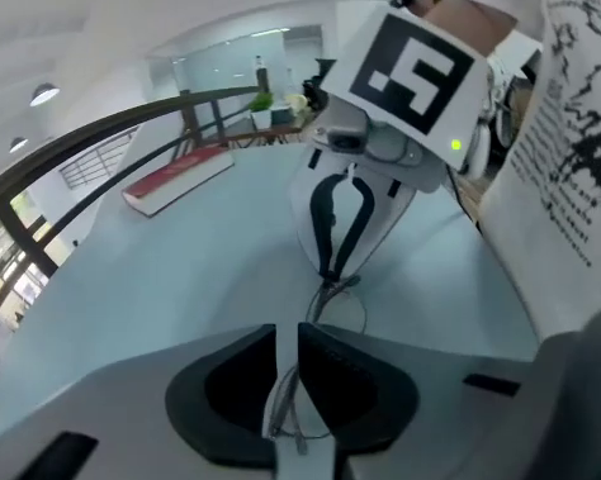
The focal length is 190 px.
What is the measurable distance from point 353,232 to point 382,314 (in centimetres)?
8.3

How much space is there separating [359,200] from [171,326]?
31.4 cm

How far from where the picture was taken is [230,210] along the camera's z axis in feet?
1.03

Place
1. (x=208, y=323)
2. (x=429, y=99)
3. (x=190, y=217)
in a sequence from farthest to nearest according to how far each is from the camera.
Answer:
(x=190, y=217)
(x=208, y=323)
(x=429, y=99)

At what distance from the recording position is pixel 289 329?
0.536ft

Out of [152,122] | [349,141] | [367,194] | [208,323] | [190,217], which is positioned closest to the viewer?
[349,141]

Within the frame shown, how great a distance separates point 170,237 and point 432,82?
0.36 m

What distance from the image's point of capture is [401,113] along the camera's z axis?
3.31 inches

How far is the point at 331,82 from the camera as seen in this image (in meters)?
0.09

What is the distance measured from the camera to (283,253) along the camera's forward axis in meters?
0.23

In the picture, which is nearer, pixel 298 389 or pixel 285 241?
pixel 298 389

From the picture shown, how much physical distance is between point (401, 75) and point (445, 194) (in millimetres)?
307

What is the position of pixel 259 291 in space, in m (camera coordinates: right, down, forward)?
(-0.043, 0.055, 0.194)

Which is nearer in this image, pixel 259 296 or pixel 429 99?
pixel 429 99

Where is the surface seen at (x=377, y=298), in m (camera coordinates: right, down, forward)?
(0.076, 0.057, 0.178)

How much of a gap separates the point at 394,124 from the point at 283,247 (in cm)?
18.2

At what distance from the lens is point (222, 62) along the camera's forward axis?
331.1 centimetres

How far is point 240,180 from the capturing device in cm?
40.3

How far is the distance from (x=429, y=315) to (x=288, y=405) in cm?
14.8

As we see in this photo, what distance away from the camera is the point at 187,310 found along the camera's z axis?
181mm

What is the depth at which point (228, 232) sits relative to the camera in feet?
0.89

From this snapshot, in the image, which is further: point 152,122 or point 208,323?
point 152,122

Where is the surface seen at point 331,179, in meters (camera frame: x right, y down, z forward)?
(0.025, -0.048, 0.145)
